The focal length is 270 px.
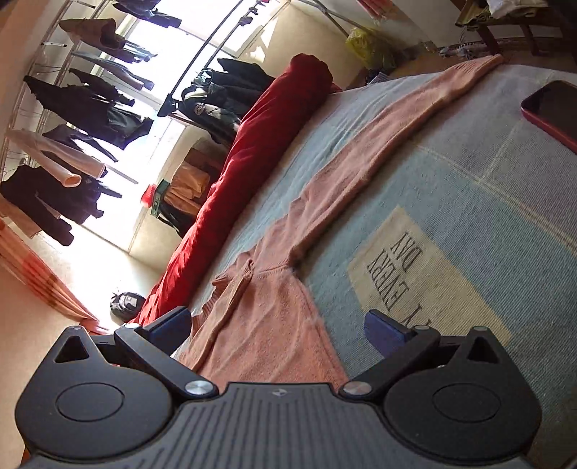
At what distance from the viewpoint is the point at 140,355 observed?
0.066 meters

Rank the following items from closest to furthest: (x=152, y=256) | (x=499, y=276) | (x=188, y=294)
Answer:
(x=499, y=276)
(x=188, y=294)
(x=152, y=256)

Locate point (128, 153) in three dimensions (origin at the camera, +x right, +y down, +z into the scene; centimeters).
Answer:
(-150.4, -94.6, 225.8)

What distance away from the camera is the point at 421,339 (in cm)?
7.7

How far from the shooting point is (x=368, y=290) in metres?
0.206

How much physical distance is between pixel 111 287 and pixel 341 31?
3185 mm

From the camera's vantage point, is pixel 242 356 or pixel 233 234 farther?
pixel 233 234

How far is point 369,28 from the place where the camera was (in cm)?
145.3

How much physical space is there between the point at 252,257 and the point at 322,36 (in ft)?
8.186

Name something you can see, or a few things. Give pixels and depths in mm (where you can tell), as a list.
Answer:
- red-cased phone (551, 108)
- bedspread (487, 188): 145 mm

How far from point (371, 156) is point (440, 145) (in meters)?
0.096

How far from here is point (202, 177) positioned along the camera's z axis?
1843 millimetres

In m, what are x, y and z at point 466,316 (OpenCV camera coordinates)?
(0.107, 0.039, 0.123)

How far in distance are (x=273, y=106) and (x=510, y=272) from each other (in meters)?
0.749

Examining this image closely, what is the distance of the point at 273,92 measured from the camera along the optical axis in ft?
2.316

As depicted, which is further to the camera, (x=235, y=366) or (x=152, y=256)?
(x=152, y=256)

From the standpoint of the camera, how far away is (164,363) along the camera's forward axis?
0.065 m

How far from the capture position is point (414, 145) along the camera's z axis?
9.34 inches
